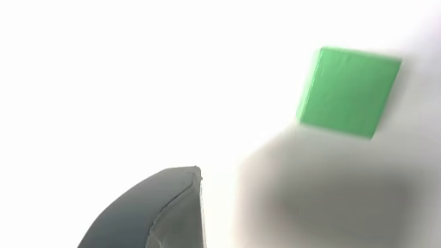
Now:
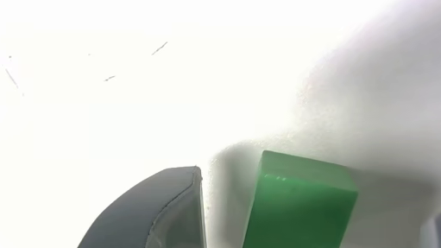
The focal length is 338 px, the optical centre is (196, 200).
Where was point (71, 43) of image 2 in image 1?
out of view
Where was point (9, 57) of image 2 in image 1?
out of view
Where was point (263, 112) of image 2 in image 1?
[317, 16]
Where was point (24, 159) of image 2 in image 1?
[102, 65]
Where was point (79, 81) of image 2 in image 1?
out of view
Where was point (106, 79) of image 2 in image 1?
out of view
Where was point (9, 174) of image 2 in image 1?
[86, 80]
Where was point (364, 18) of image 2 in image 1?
out of view
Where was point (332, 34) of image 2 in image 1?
out of view
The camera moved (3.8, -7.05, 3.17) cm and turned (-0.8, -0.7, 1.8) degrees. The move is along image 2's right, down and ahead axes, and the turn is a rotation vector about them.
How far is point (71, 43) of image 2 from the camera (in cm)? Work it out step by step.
Match in image 1: out of view, so can't triangulate
Estimated depth ≈ 16.9 cm
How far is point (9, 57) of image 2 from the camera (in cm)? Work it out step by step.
Match in image 1: out of view, so can't triangulate
Estimated depth ≈ 17.9 cm
